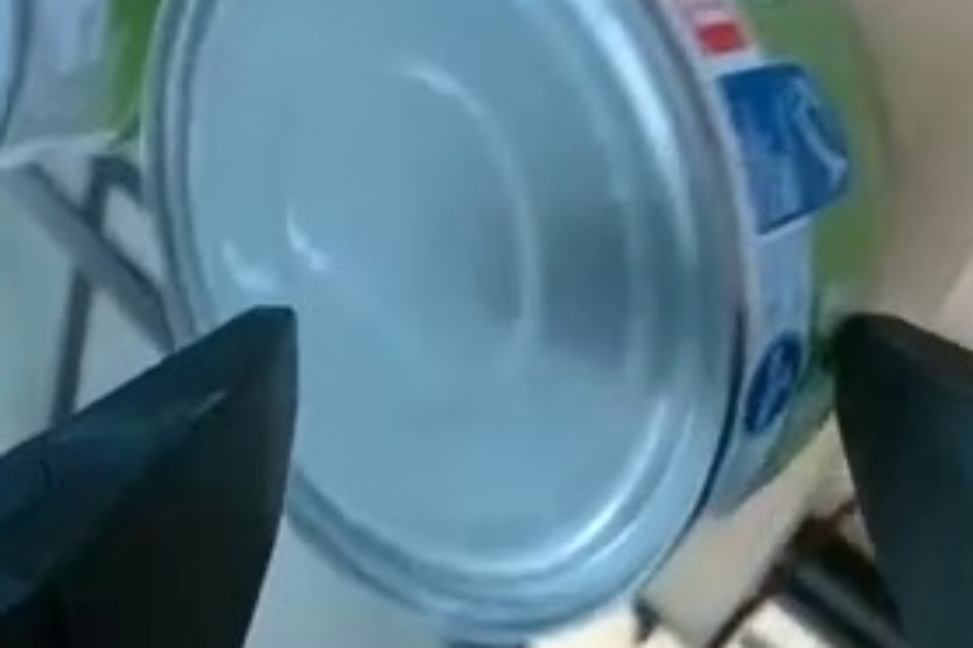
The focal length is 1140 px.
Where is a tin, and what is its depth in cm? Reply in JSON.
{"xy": [512, 124], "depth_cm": 12.3}
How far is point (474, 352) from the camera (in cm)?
13.3
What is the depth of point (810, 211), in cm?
12.0
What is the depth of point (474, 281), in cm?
13.1
